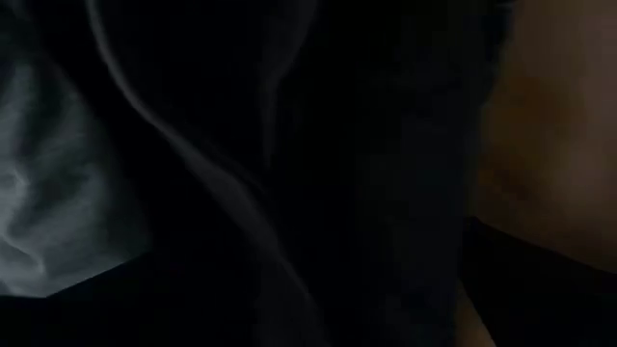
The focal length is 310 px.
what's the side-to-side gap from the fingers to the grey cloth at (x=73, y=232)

left: 0.079 m

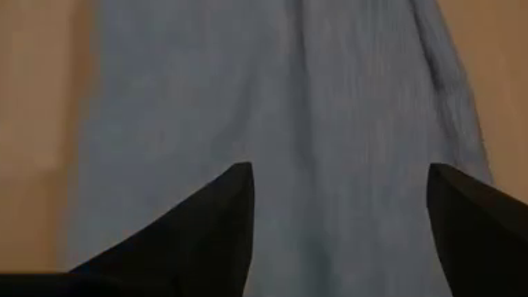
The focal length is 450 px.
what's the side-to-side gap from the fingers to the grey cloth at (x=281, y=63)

left: 0.021 m

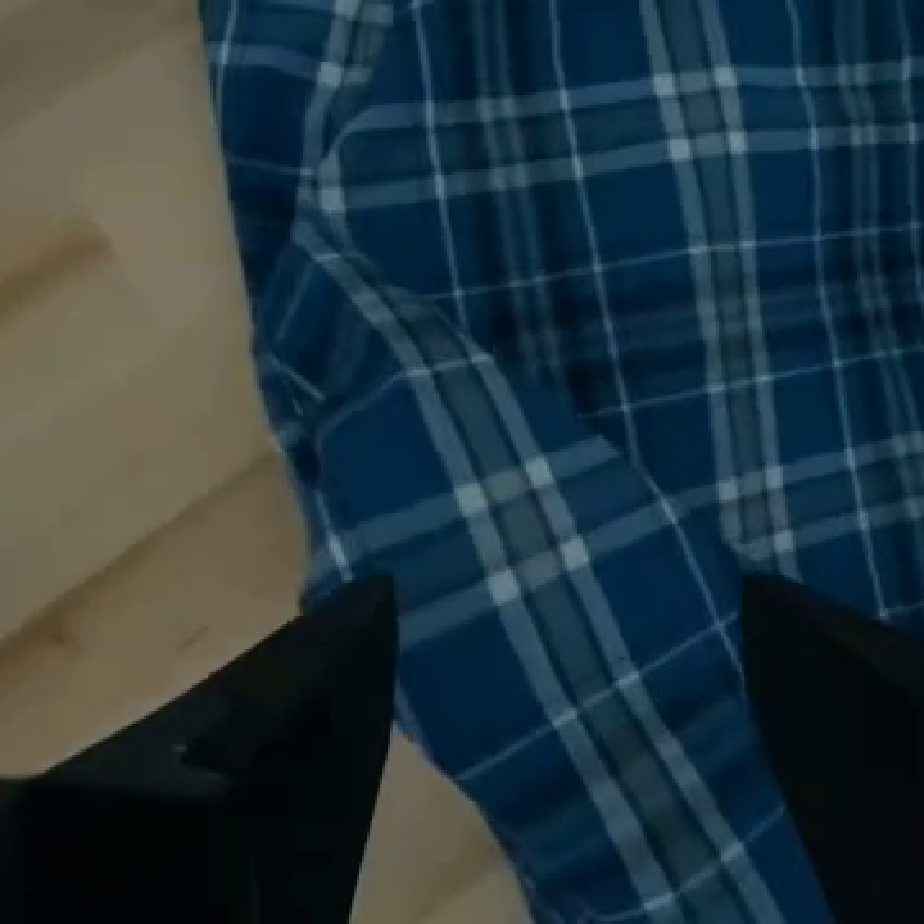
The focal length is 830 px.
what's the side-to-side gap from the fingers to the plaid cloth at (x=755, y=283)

right: 0.054 m

